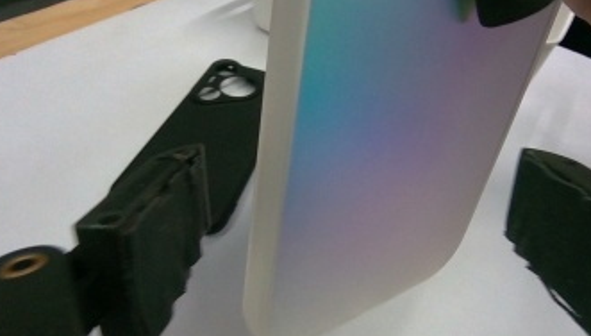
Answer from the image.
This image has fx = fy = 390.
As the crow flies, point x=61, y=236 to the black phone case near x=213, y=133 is 112 mm.
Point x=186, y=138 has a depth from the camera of 279 mm.
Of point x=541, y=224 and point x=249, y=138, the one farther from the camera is point x=249, y=138.
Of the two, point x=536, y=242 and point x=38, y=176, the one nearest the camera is point x=536, y=242.
